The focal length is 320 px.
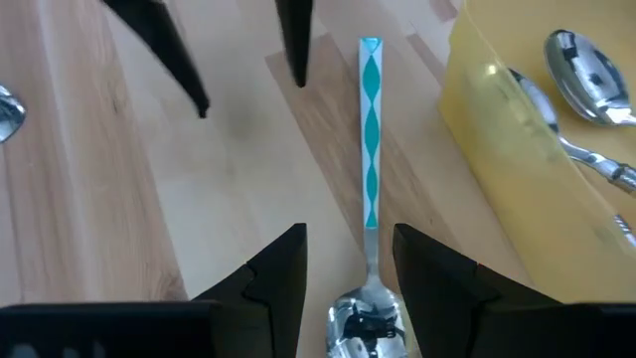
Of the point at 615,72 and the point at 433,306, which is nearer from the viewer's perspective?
the point at 433,306

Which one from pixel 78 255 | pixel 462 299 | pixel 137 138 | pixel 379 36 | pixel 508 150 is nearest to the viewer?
pixel 462 299

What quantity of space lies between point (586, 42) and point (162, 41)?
217 mm

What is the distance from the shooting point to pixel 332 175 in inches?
6.99

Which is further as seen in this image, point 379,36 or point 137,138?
point 379,36

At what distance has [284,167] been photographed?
0.180m

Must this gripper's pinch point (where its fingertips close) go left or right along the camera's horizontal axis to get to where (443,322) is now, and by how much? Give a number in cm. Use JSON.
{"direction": "right", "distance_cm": 1.7}

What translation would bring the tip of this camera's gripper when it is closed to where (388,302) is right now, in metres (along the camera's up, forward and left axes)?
(-0.035, 0.035, -0.020)

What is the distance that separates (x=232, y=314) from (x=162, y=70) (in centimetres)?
21.0

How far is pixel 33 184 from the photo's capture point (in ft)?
0.595

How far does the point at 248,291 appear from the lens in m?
0.062

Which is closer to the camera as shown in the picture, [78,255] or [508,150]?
[508,150]

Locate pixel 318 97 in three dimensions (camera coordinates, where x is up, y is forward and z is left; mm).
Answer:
(51, 196, 2)

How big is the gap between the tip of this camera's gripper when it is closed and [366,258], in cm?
5.6

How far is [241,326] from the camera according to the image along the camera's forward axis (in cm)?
4.4

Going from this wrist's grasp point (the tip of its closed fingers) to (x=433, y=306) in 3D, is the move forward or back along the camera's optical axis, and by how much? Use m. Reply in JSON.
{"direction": "back", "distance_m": 0.033}

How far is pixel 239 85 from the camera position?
0.201 meters

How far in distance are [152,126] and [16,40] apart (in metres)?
0.130

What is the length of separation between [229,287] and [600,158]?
0.185 m

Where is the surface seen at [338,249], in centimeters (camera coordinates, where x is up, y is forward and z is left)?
(-3.4, 16.3, -0.9)

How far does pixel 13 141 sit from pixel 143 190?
0.302 ft

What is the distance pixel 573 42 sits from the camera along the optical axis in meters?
0.175

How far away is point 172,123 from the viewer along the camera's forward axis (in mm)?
193

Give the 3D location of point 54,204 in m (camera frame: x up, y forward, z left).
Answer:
(-0.012, 0.177, 0.148)

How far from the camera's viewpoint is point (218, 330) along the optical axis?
37 millimetres

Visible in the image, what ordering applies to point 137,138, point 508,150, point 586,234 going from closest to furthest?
point 586,234 < point 508,150 < point 137,138

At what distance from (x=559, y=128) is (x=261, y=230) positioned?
0.174 metres
